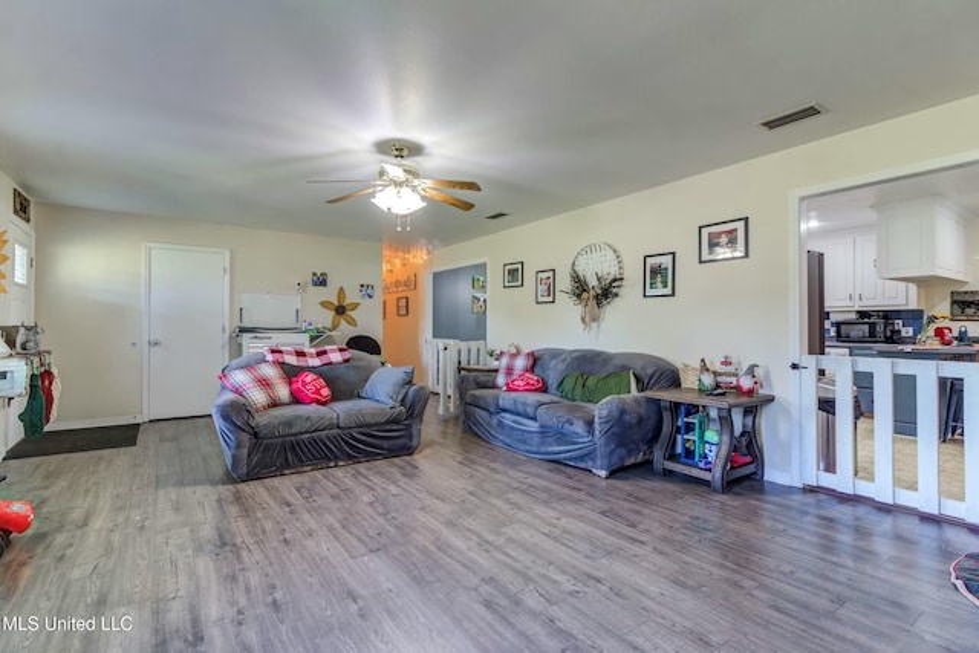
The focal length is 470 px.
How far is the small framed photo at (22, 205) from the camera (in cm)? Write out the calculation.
Edge pixels: (13, 188), (29, 223)
True size ≈ 36.6 cm
Size in pixels = √((29 − 13)² + (223 − 188)²) = 38 px
Distance = focal length × true size ÷ size in pixels = 470 × 36.6 ÷ 38 = 452.7 cm
